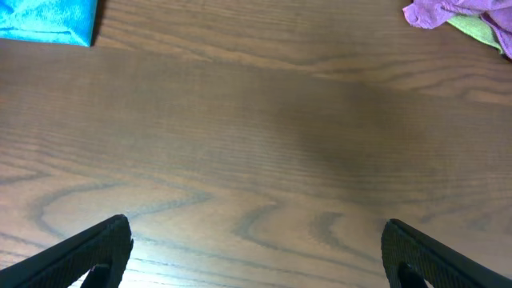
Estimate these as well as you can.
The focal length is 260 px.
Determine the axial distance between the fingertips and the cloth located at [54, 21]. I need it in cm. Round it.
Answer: Approximately 29 cm
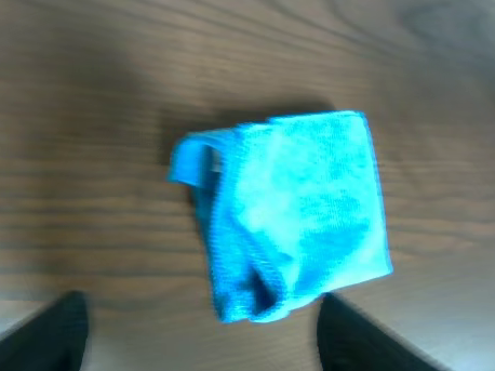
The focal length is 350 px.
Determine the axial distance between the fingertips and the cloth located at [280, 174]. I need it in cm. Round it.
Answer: Approximately 14 cm
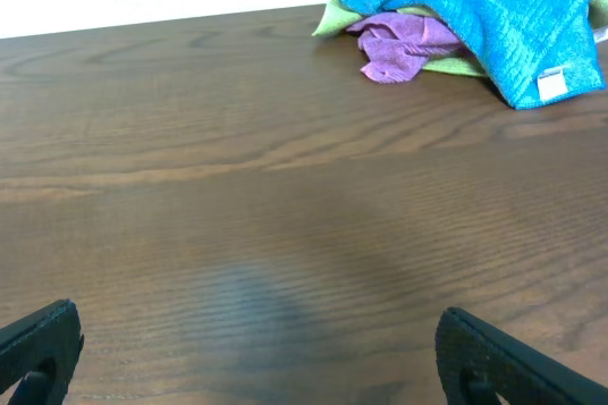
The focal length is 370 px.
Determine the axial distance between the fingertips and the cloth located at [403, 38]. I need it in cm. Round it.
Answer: Approximately 37 cm
